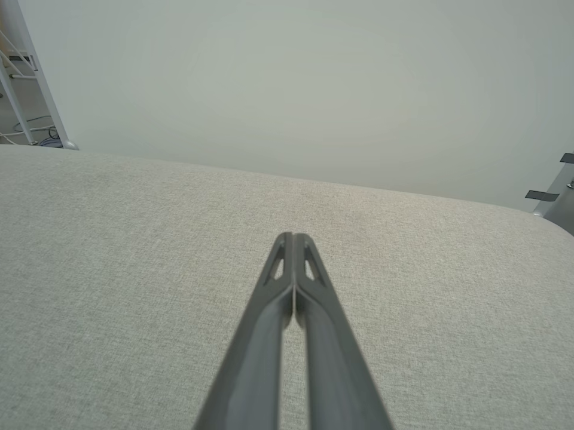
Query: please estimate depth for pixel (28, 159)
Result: 17.6in.
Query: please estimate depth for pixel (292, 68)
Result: 22.1in.
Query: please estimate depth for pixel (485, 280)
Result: 12.0in.
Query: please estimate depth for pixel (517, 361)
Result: 9.3in.
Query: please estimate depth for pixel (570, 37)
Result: 17.9in.
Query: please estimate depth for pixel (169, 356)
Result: 8.5in.
